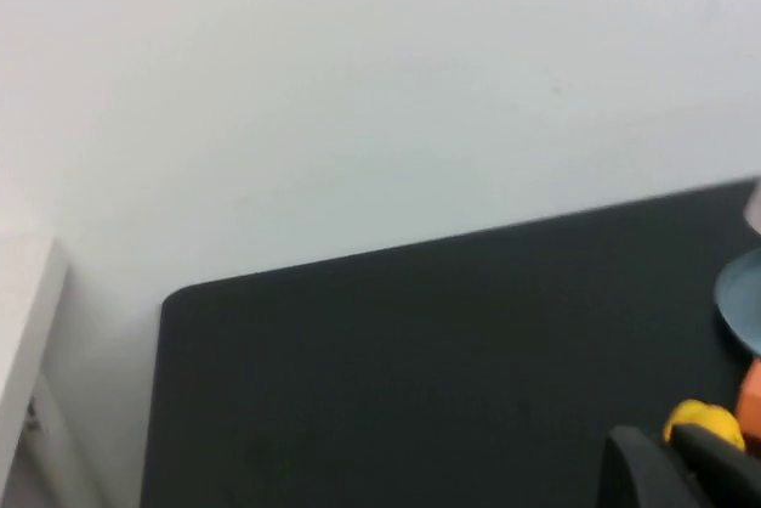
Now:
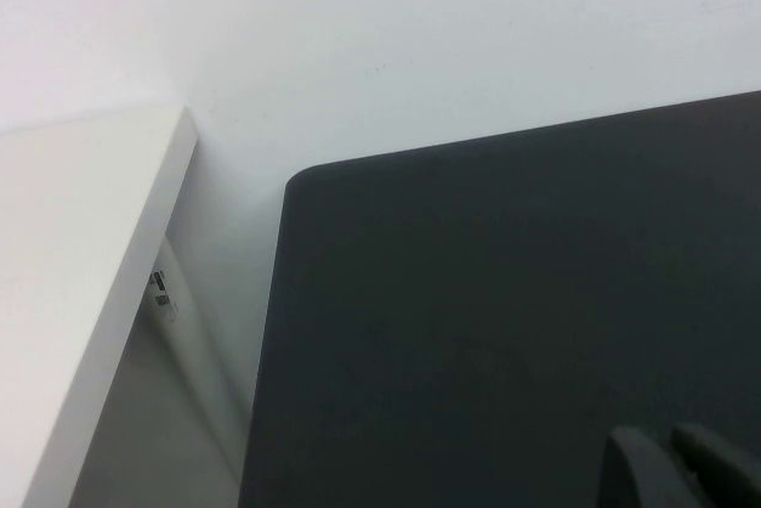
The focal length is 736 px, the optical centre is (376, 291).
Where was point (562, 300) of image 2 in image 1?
[427, 414]
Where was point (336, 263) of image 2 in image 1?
[215, 386]
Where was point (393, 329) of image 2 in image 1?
[273, 454]
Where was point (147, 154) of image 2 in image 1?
[17, 290]
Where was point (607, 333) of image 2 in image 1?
[467, 445]
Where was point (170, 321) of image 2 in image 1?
[41, 447]
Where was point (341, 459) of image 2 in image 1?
out of view
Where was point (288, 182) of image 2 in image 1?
[163, 303]
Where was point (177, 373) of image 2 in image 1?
[48, 497]
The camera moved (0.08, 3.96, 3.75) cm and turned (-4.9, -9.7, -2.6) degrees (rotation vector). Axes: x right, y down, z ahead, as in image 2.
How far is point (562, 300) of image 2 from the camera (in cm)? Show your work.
Same point in image 1: (427, 414)
Lens distortion: small
Without the rotation = (427, 414) rotated by (4.9, 9.7, 2.6) degrees = (549, 357)
Disparity in y = 357 - 300 = 57 px
Pixels from centre = 357 - 291 = 66 px
Depth = (focal length * move down - pixels from centre * move ahead) / disparity = (736 * 3.96 - 66 * 3.75) / 57 = (2914.56 - 247.5) / 57 = 2667.06 / 57 = 46.8 cm
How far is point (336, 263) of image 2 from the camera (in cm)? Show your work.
Same point in image 1: (215, 386)
Lens distortion: small
Without the rotation = (215, 386) rotated by (4.9, 9.7, 2.6) degrees = (340, 317)
Disparity in y = 317 - 263 = 54 px
Pixels from centre = 317 - 291 = 26 px
Depth = (focal length * move down - pixels from centre * move ahead) / disparity = (736 * 3.96 - 26 * 3.75) / 54 = (2914.56 - 97.5) / 54 = 2817.06 / 54 = 52.2 cm
